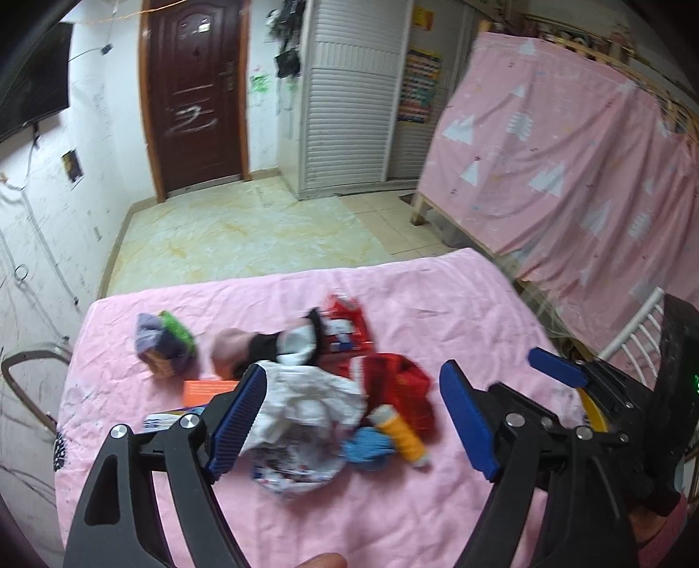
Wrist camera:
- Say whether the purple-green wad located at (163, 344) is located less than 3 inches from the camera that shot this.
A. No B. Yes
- A
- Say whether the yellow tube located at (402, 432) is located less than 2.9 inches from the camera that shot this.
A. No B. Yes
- A
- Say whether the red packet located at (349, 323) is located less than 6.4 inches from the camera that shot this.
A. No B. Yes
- A
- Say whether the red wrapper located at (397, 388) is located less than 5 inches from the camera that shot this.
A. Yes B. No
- B
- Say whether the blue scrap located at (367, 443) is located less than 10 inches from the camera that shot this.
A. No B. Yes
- B
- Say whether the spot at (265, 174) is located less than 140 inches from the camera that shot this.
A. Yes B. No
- A
